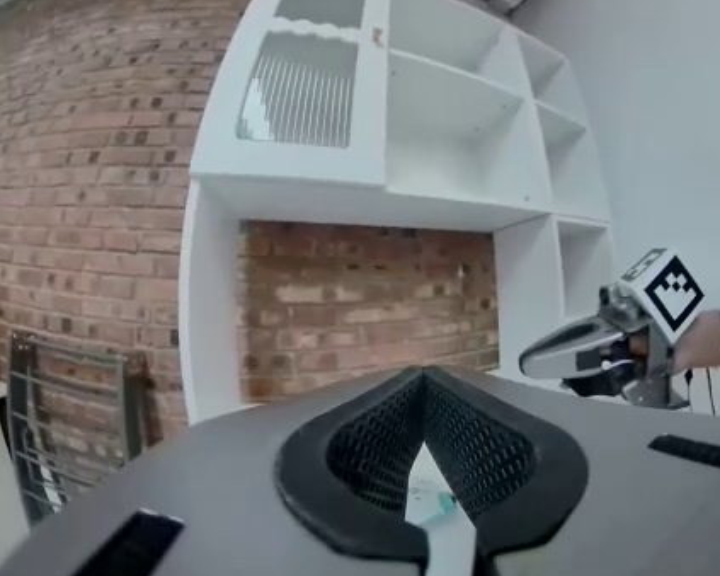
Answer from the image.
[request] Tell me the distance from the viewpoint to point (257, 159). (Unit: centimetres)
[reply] Roughly 35.0 centimetres.
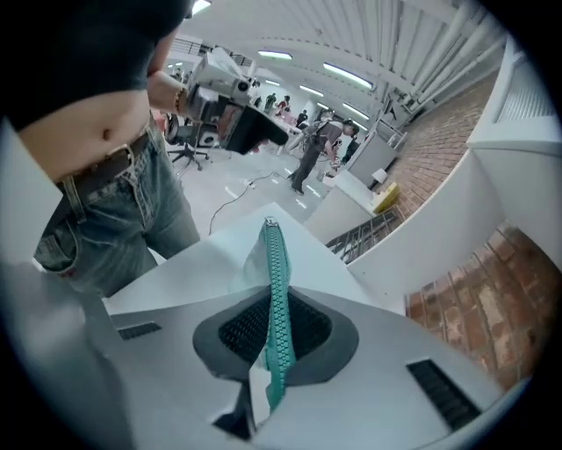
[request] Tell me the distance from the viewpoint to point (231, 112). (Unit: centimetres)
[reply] Roughly 17.8 centimetres.
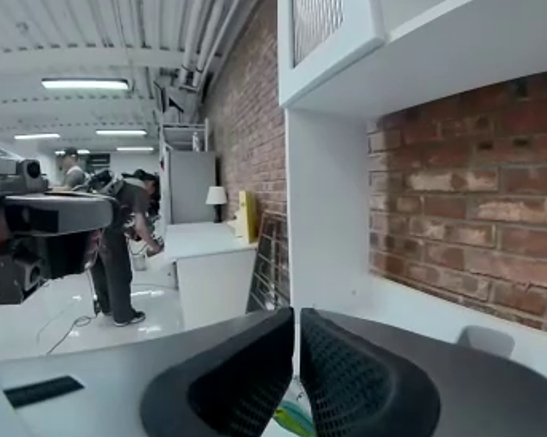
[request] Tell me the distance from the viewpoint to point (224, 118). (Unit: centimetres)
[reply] Roughly 234.0 centimetres.
